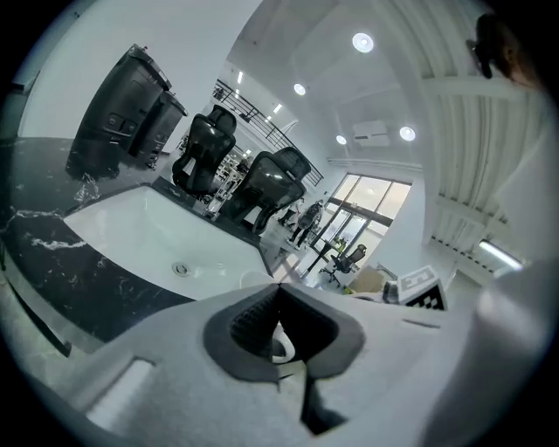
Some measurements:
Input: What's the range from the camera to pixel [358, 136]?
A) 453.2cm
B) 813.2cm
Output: A
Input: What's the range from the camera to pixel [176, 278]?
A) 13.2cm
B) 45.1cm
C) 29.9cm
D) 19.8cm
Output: C
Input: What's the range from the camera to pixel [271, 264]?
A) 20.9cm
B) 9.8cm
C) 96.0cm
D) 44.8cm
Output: D
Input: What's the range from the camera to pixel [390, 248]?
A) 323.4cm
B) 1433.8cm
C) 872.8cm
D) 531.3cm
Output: A
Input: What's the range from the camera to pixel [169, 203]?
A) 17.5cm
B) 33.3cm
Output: B
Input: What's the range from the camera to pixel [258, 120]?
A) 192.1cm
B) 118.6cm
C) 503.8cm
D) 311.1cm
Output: C
